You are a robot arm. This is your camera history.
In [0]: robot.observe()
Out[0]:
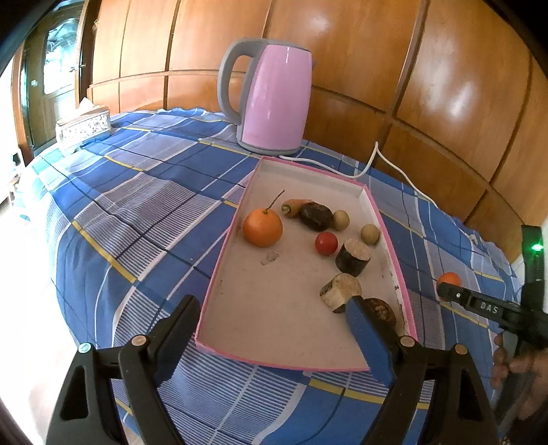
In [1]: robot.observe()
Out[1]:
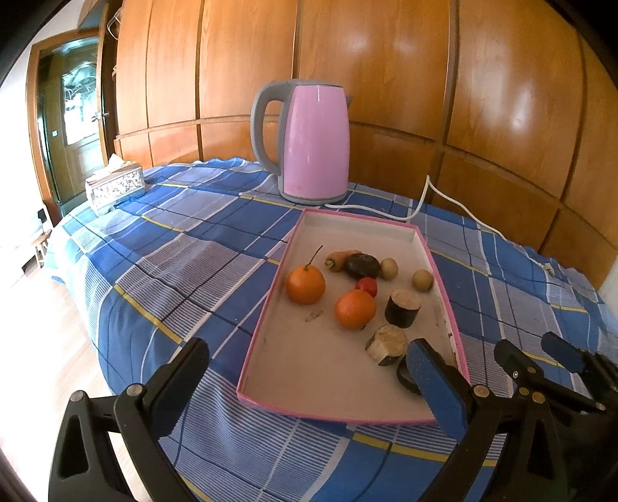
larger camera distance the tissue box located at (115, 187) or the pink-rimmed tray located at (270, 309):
the tissue box
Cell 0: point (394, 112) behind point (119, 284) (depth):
9.0 in
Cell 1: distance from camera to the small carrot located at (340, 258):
11.0 in
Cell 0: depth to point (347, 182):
12.8 in
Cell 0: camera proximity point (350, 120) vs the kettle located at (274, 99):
the kettle located at (274, 99)
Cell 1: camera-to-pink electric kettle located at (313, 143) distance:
14.5 in
